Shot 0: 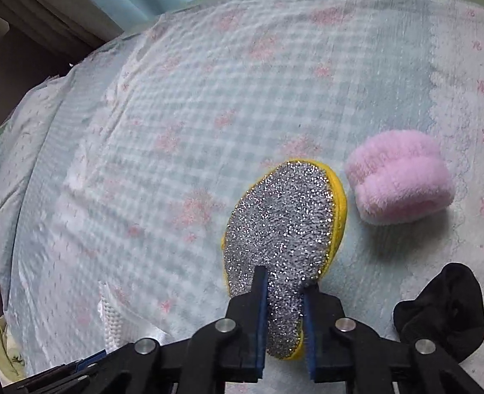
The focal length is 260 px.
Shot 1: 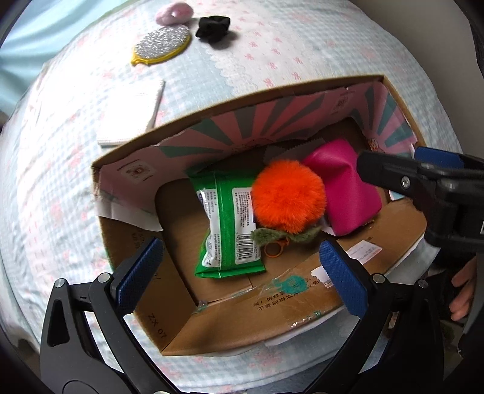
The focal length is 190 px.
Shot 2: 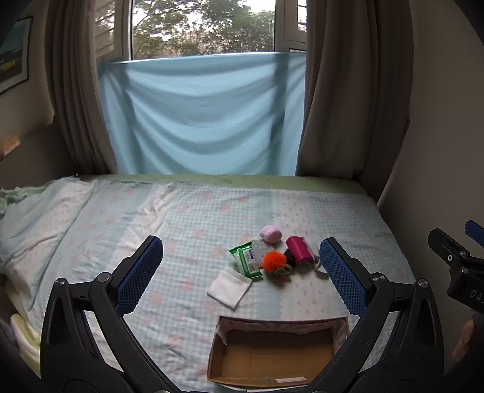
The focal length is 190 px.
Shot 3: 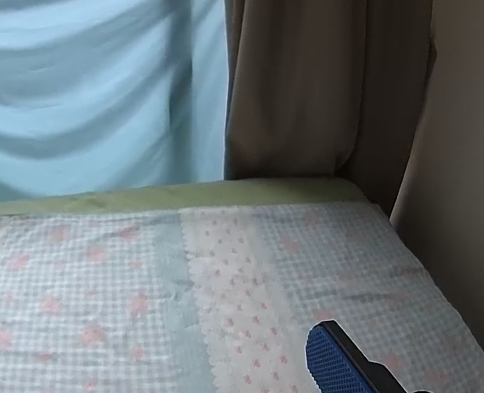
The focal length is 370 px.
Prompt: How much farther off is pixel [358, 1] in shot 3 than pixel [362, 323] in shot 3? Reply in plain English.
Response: About 16.3 centimetres further away.

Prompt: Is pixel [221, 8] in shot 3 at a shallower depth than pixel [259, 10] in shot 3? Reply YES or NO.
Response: NO

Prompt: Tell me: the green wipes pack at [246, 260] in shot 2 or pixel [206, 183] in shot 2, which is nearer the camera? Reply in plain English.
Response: The green wipes pack at [246, 260] in shot 2, by the look of it.

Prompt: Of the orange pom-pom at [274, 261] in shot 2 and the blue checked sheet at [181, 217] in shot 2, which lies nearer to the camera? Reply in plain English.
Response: The orange pom-pom is the nearer one.

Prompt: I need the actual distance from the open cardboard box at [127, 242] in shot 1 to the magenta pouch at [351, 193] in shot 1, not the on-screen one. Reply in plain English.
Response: Roughly 21.3 centimetres in a straight line.

